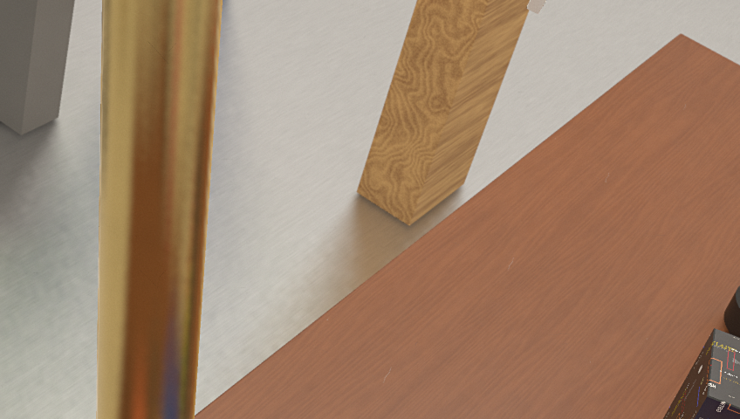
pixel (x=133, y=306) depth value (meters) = 0.66
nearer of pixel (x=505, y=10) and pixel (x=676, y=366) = pixel (x=676, y=366)
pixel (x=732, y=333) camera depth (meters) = 1.24
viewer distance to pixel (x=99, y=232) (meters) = 0.66
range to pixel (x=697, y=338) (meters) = 1.23
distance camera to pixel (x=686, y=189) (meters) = 1.42
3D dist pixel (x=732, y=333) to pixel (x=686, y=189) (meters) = 0.23
